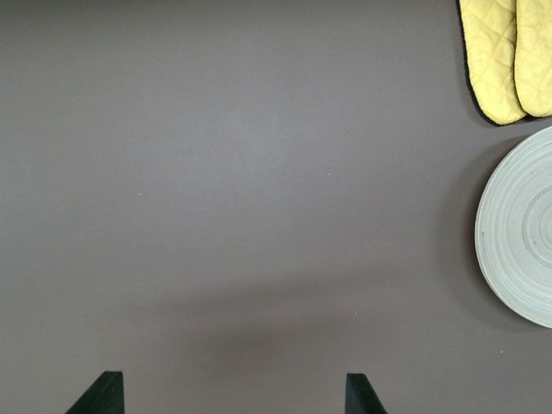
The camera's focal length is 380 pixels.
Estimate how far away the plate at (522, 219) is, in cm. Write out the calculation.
Physical size ≈ 25.3 cm
Edge pixels: (521, 142), (521, 315)
Size in pixels = 315 - 142 = 173 px
Depth = focal length * physical size / size in pixels = 380 * 25.3 / 173 = 55.6 cm
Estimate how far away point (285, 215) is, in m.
0.553
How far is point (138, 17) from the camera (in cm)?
53.2
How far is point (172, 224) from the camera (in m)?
0.558
